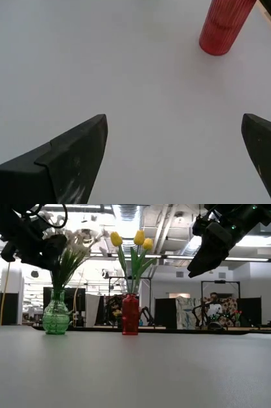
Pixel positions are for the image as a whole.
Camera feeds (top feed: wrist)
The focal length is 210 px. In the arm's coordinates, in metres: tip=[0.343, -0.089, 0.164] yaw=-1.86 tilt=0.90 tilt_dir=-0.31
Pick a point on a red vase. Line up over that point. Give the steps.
Red vase: at (226, 14)
Where the gripper would land: (160, 173)
Error right in the image ≈ 0.079 m
Error up in the image ≈ 0.172 m
Image right, in the arm's axes = (cos(yaw), sin(yaw)) = (cos(-1.86), sin(-1.86)) = (-0.285, -0.958)
Image up, in the arm's axes = (-sin(yaw), cos(yaw)) = (0.958, -0.285)
Move = error right · image right + error up · image up = 0.079 · (-0.285, -0.958) + 0.172 · (0.958, -0.285) = (0.142, -0.125) m
New position = tip + move = (0.343, -0.089) + (0.142, -0.125) = (0.485, -0.214) m
Distance to move = √(0.142² + (-0.125)²) = 0.189 m
Lined up before the move (within 0.02 m)? 0.189 ≥ 0.02, so no
